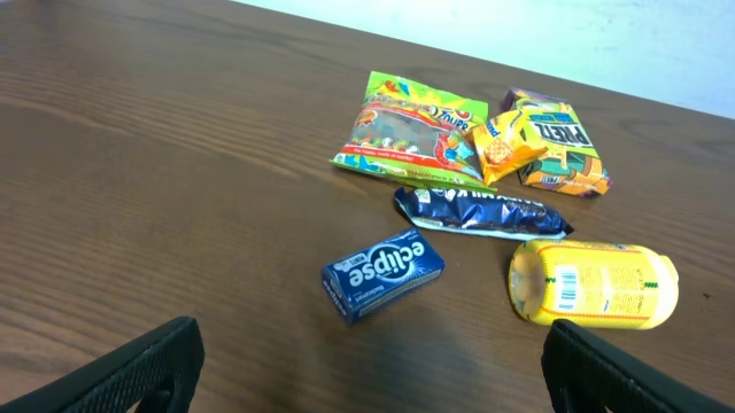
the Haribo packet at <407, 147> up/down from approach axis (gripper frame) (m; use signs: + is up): -0.028
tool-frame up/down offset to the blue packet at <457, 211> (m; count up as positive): -0.062
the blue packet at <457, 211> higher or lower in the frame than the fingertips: higher
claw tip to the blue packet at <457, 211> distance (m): 0.217
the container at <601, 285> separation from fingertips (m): 0.196
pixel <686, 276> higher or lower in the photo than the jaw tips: higher
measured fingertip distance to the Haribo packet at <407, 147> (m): 0.261
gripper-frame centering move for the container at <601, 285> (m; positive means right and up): 0.143, -0.071
